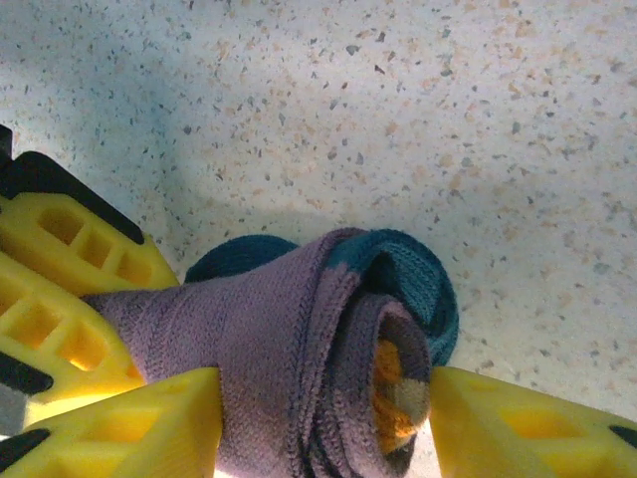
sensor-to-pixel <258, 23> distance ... 0.140m
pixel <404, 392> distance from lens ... 0.093m
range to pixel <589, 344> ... 0.105m
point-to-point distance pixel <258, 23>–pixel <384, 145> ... 0.067m
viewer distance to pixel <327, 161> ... 0.132m
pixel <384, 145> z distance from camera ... 0.124m
